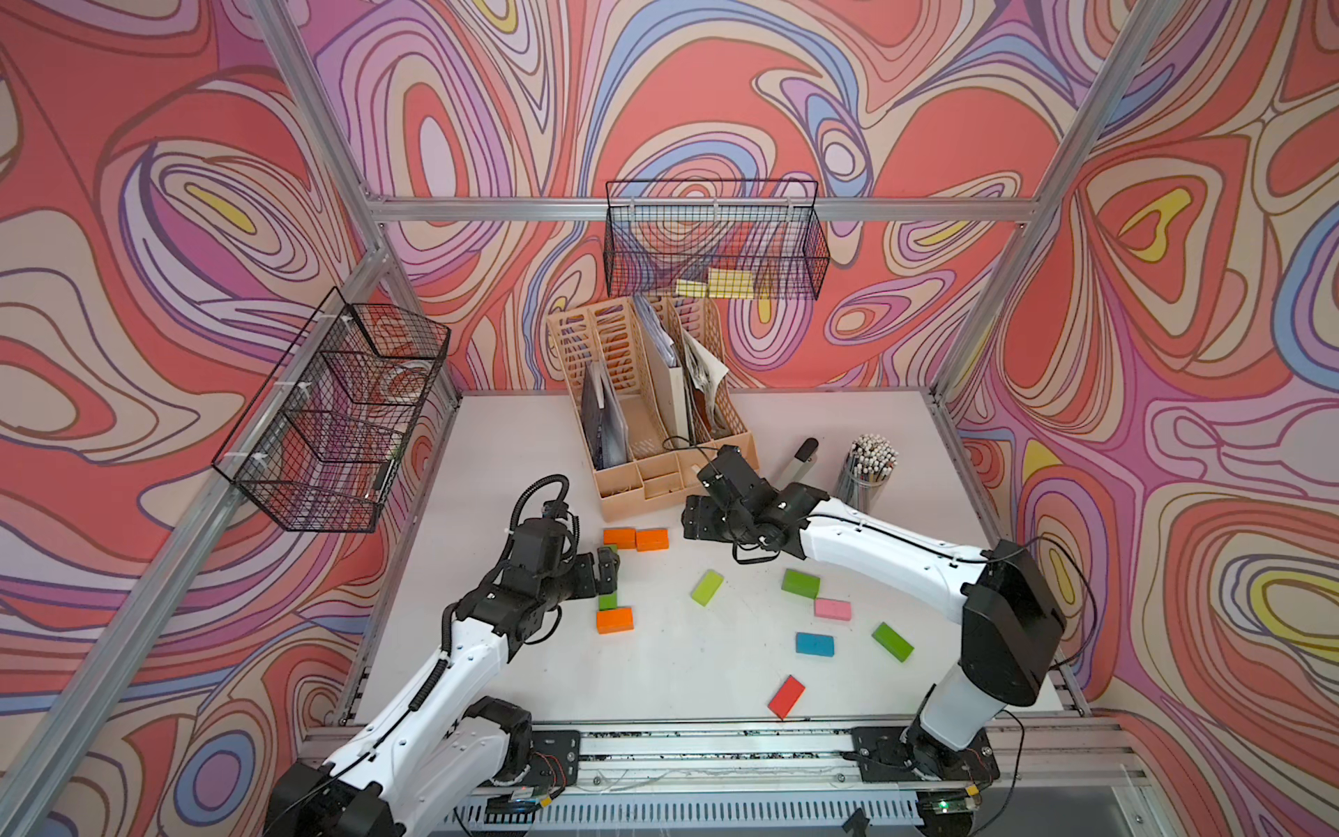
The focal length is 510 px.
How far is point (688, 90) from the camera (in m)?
0.805
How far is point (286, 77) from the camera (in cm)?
73.7
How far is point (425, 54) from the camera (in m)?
0.758
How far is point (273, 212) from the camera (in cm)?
71.5
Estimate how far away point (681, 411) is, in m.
0.932
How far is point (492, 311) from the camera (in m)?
1.094
